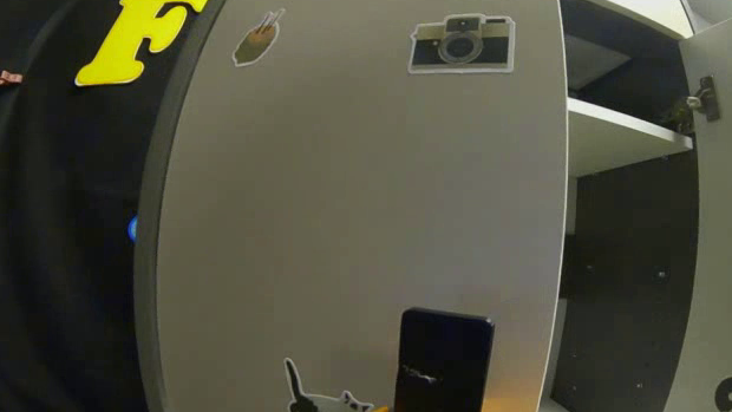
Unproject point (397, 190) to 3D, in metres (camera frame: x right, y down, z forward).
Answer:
(0.016, -0.009, 0.195)

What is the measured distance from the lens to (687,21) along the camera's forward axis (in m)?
0.291

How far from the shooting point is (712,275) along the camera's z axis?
246mm

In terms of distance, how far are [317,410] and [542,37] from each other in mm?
272

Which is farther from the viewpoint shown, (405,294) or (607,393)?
(607,393)

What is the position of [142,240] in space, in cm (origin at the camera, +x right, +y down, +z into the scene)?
(-16.5, 2.3, 24.3)

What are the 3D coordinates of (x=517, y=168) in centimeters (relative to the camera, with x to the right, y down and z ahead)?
(7.1, -2.2, 17.2)

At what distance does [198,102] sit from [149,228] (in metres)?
0.107

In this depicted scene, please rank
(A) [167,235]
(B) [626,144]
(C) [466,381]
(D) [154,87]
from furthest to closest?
(D) [154,87] > (B) [626,144] > (A) [167,235] > (C) [466,381]

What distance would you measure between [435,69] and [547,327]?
166 millimetres

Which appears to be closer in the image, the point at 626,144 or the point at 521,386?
the point at 521,386

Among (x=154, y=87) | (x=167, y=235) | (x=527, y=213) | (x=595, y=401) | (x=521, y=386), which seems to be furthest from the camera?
(x=154, y=87)

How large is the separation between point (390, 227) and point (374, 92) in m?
0.090

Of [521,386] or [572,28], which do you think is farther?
[572,28]

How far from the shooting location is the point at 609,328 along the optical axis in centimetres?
41.5

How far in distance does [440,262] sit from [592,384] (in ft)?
1.499

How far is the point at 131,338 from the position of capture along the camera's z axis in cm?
58.6

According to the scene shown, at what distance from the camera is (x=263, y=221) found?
0.220 m

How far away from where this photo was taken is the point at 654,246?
1.160 ft

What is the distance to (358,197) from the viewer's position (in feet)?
0.662

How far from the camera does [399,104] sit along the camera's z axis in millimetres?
207

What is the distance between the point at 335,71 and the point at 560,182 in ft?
0.501

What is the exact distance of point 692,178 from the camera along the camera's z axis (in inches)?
11.70
